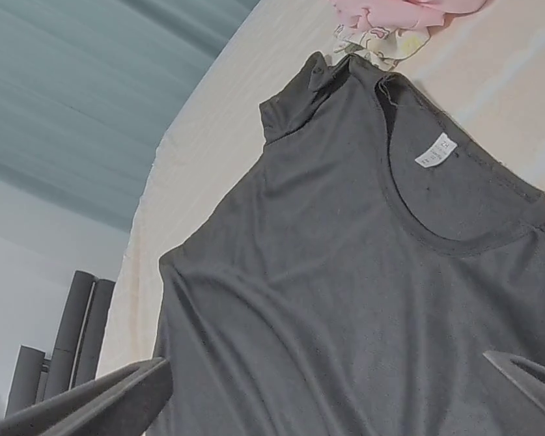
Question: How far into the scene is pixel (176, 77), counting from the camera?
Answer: 1.735 m.

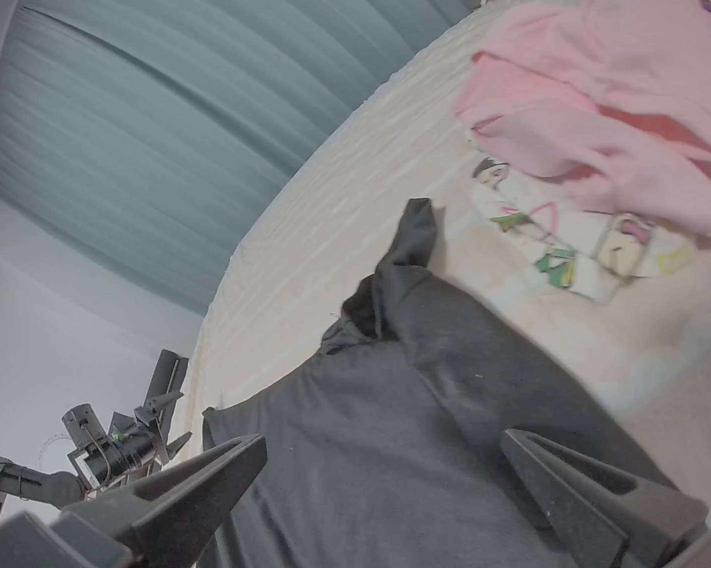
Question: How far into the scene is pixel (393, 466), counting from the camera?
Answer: 0.130 m.

